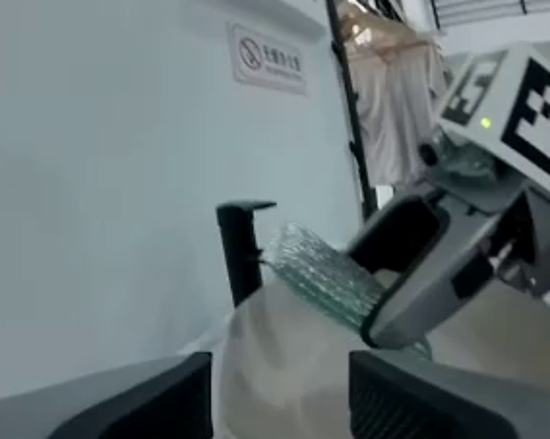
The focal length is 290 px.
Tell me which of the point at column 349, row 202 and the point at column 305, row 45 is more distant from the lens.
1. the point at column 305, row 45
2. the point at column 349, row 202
2. the point at column 349, row 202
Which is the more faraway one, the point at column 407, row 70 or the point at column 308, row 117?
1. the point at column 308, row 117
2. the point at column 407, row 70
2. the point at column 407, row 70
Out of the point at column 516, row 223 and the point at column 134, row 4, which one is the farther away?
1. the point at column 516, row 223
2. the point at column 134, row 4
2. the point at column 134, row 4
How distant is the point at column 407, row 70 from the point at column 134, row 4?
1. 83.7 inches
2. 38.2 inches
2. 38.2 inches
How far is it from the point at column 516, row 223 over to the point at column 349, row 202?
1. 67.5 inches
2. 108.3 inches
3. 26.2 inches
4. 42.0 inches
3. 26.2 inches
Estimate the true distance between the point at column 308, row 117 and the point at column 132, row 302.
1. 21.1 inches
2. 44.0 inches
1. 21.1 inches
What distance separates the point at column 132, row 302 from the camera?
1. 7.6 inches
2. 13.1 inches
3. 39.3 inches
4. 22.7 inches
2. 13.1 inches
